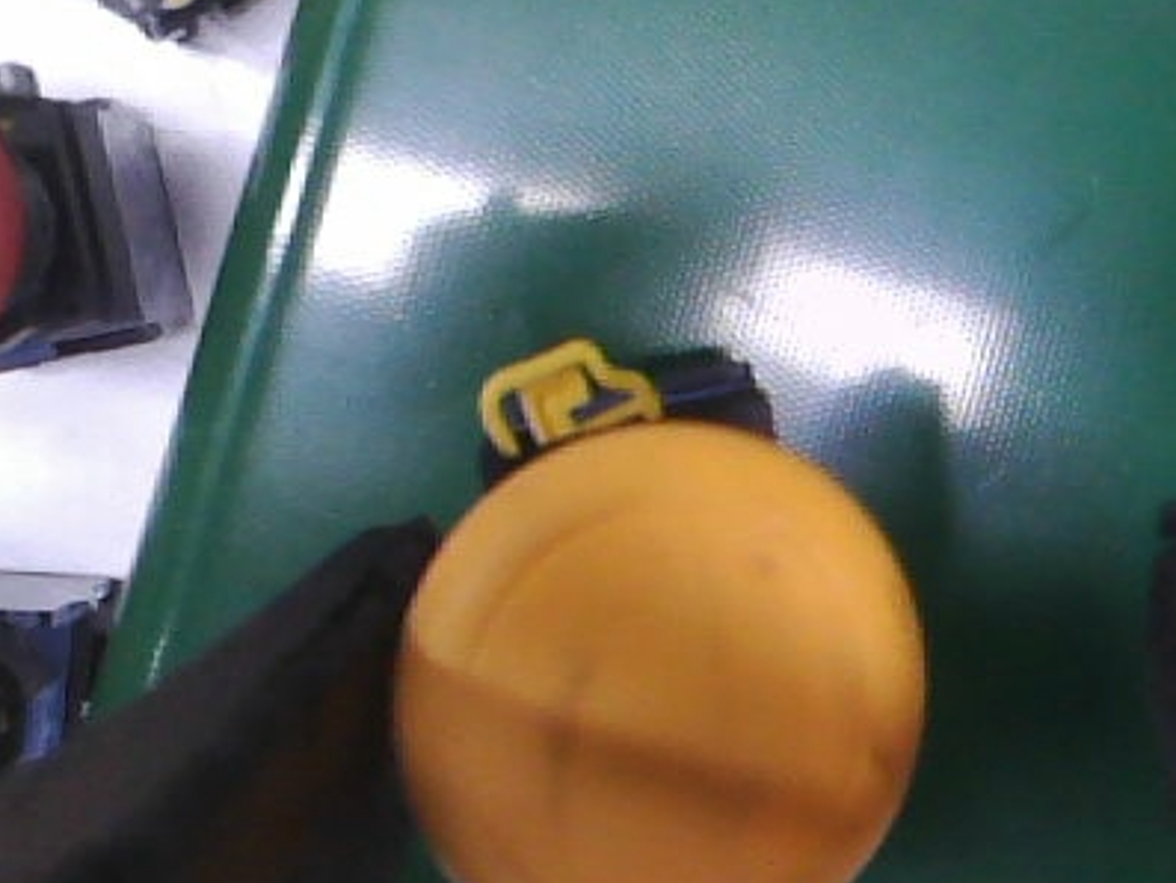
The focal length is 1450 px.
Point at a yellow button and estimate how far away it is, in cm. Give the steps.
Location: (662, 682)
Opposite edges: (398, 696), (922, 696)
Size in pixels = 922 - 398 = 524 px
Real size: about 3.8 cm
Depth = focal length * real size / size in pixels = 1450 * 3.8 / 524 = 10.5 cm
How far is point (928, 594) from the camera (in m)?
0.180
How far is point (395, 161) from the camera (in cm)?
17.3
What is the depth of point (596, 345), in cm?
17.6
